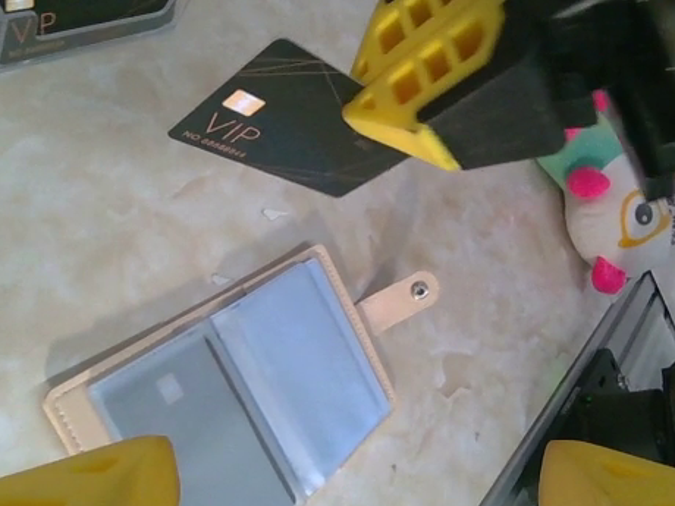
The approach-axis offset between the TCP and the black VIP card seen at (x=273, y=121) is 11.8 cm.
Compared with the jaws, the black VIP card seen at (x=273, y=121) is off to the left.
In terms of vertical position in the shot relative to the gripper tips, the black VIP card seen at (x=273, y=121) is further up.
